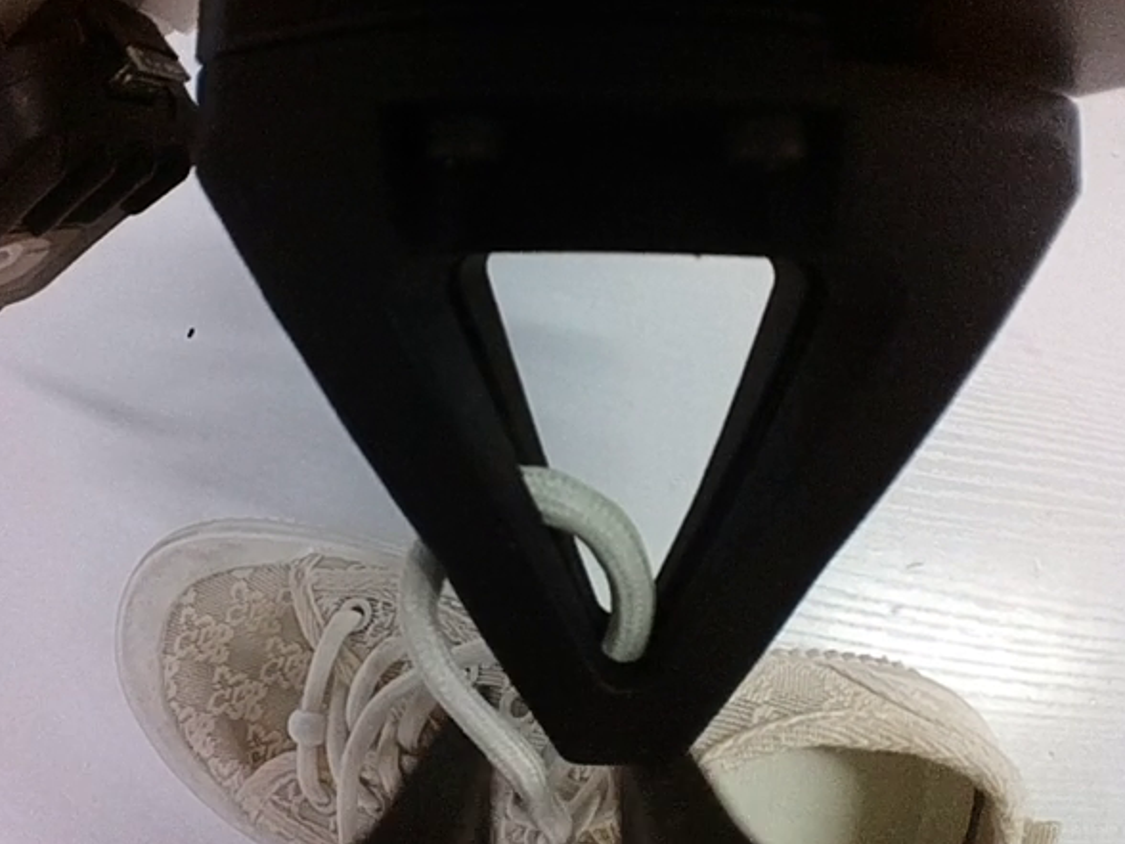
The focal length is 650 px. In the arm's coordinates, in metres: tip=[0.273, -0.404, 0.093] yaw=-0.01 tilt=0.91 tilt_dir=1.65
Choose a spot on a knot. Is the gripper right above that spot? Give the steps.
Knot: at (307, 728)
Going straight down, the gripper lands at: (567, 712)
Error right in the image ≈ -0.063 m
Error up in the image ≈ -0.010 m
Image right, in the arm's axes = (cos(yaw), sin(yaw)) = (cos(-0.01), sin(-0.01)) = (1.000, -0.010)
Image up, in the arm's axes = (-sin(yaw), cos(yaw)) = (0.010, 1.000)
Move = error right · image right + error up · image up = -0.063 · (1.000, -0.010) + (-0.010) · (0.010, 1.000) = (-0.063, -0.009) m
New position = tip + move = (0.273, -0.404) + (-0.063, -0.009) = (0.210, -0.413) m
Length of the move = √((-0.063)² + (-0.009)²) = 0.064 m
Lined up (within 0.02 m)? 0.064 ≥ 0.02, so no
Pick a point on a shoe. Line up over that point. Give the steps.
Shoe: at (261, 644)
Going straight down, the gripper lands at: (567, 712)
Error right in the image ≈ -0.089 m
Error up in the image ≈ 0.009 m
Image right, in the arm's axes = (cos(yaw), sin(yaw)) = (cos(-0.01), sin(-0.01)) = (1.000, -0.010)
Image up, in the arm's axes = (-sin(yaw), cos(yaw)) = (0.010, 1.000)
Move = error right · image right + error up · image up = -0.089 · (1.000, -0.010) + 0.009 · (0.010, 1.000) = (-0.089, 0.010) m
New position = tip + move = (0.273, -0.404) + (-0.089, 0.010) = (0.184, -0.394) m
Length of the move = √((-0.089)² + 0.010²) = 0.090 m
Already lined up (within 0.02 m)? 0.090 ≥ 0.02, so no
